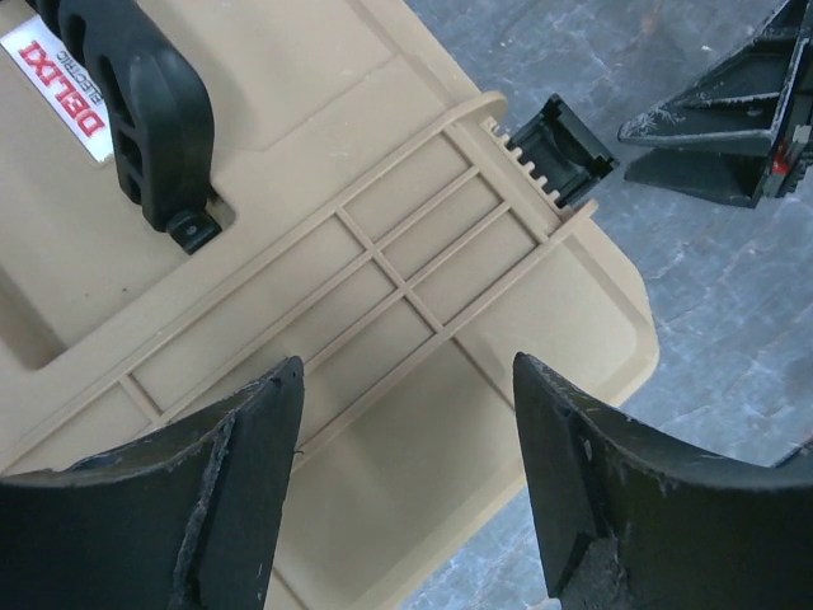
Operator: In a straight line, how far is the red-white label from the fingertips, in cm? Digits only.
Robot: 18.0
